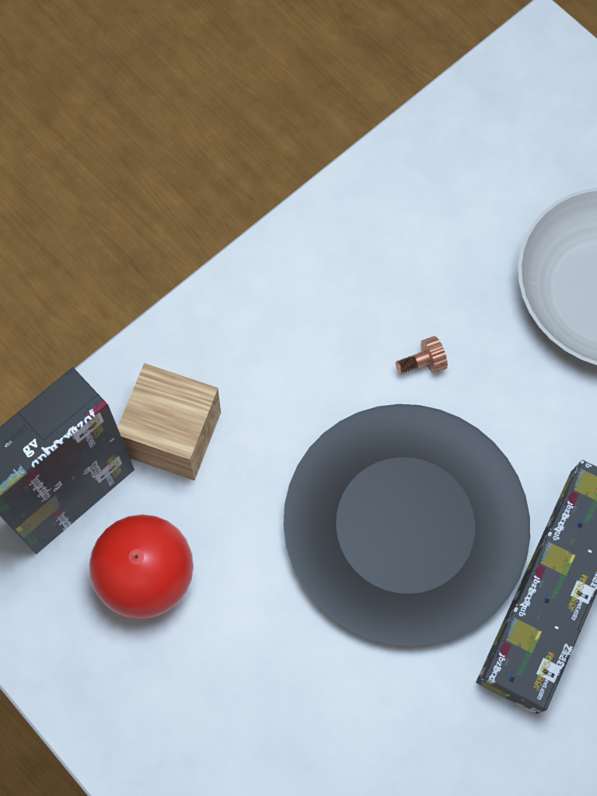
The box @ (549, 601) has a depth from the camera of 869 mm.
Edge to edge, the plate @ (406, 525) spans 190 mm.
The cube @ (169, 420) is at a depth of 883 mm.
